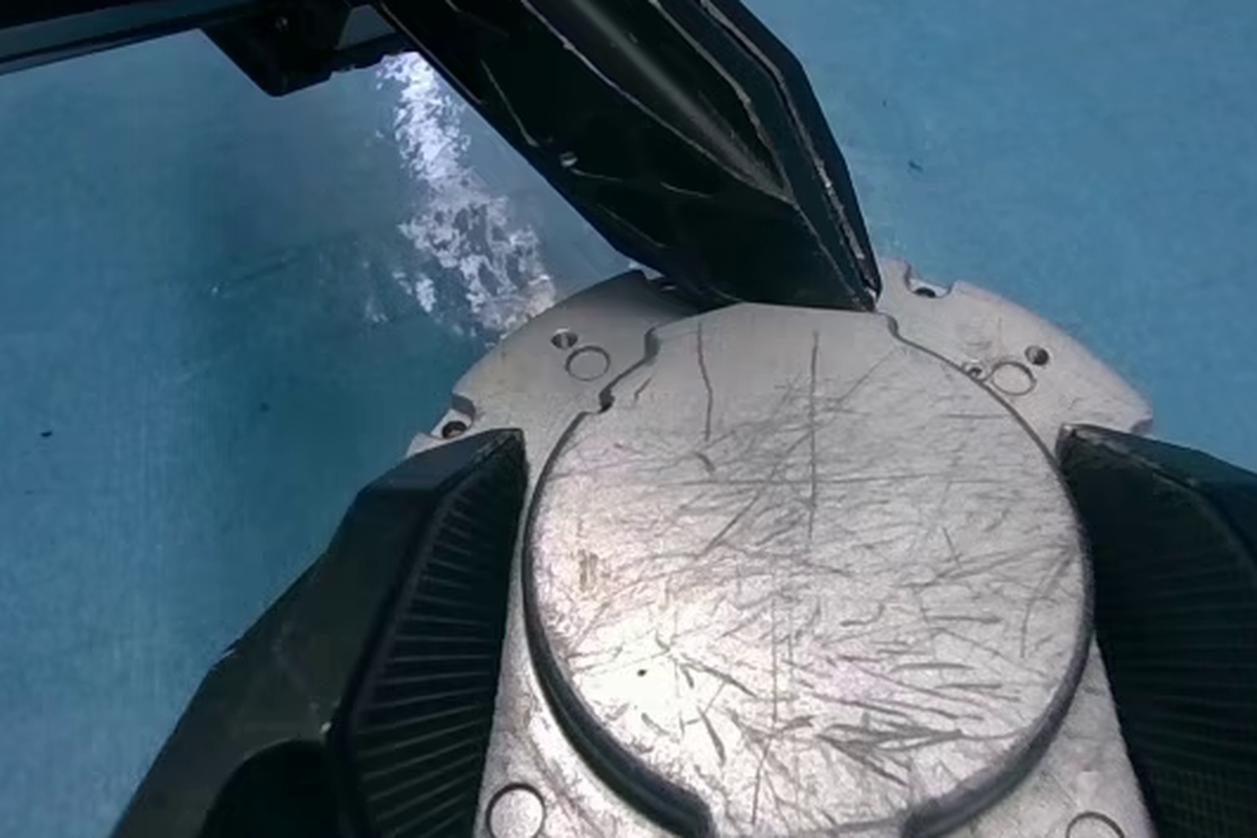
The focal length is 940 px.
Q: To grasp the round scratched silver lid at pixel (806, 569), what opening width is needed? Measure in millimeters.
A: Approximately 53 mm
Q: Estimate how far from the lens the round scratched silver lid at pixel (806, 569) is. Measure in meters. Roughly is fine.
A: Approximately 0.09 m
